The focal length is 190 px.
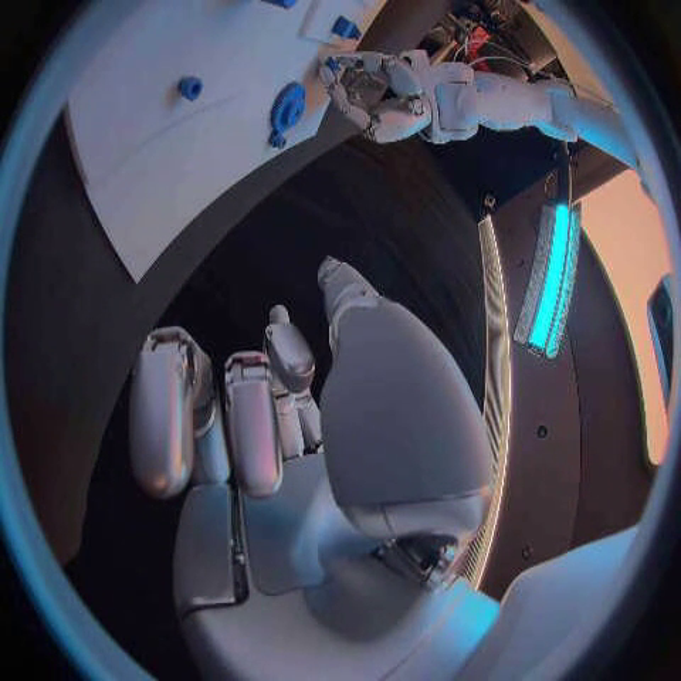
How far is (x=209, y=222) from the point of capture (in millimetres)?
220

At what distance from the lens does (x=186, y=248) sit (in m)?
0.21

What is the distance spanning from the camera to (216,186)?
0.600 feet

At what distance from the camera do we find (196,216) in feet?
0.60

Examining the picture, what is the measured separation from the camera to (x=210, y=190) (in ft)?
0.58

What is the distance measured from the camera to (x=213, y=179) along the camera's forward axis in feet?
0.55

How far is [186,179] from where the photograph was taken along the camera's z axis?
0.424 ft

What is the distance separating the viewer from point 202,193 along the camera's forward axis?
0.545 feet

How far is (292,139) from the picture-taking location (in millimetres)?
268
